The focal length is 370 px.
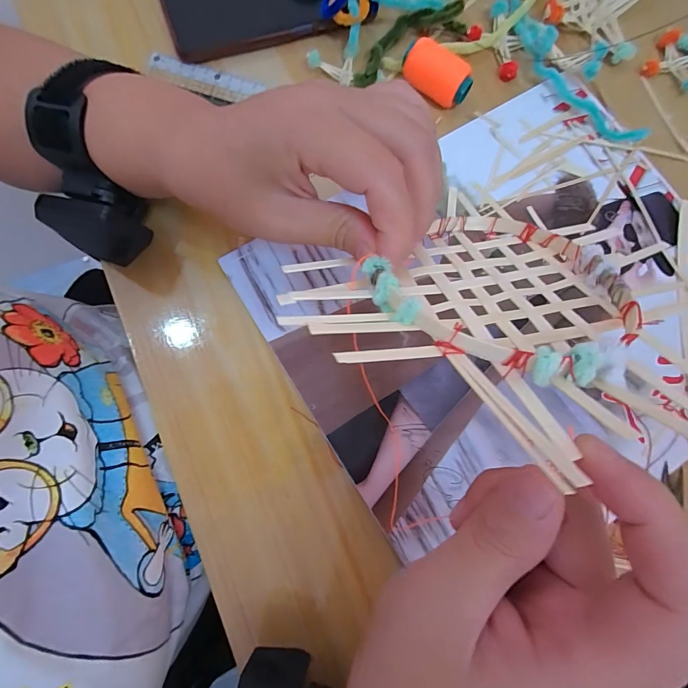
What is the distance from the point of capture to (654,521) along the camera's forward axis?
0.091 metres

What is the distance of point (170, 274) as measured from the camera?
10.24 inches

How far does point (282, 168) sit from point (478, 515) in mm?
147

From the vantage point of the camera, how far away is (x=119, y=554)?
0.182 m

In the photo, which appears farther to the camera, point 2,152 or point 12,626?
point 2,152

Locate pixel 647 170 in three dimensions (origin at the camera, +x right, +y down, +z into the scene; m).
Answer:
(0.238, -0.136, 0.287)

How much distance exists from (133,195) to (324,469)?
0.214 meters

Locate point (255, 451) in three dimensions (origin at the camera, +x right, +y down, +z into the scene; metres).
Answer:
(-0.059, 0.071, 0.242)

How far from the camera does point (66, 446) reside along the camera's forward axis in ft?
0.599

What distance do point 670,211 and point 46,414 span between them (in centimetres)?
43.3

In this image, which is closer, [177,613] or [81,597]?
[81,597]

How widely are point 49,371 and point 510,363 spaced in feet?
0.726

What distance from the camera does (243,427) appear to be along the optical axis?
0.800ft

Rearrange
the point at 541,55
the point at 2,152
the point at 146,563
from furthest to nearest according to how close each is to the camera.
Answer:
the point at 541,55, the point at 2,152, the point at 146,563

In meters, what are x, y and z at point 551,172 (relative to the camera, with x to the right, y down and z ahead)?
(0.160, -0.132, 0.282)

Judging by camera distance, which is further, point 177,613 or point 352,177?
point 177,613

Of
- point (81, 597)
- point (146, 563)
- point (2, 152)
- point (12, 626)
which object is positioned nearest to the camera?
point (12, 626)

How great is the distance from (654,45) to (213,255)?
41.7 centimetres

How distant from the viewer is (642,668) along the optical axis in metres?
0.090

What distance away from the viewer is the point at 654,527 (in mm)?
91

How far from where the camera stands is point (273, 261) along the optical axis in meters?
0.257

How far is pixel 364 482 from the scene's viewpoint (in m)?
0.232

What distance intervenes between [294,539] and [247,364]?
0.118 metres
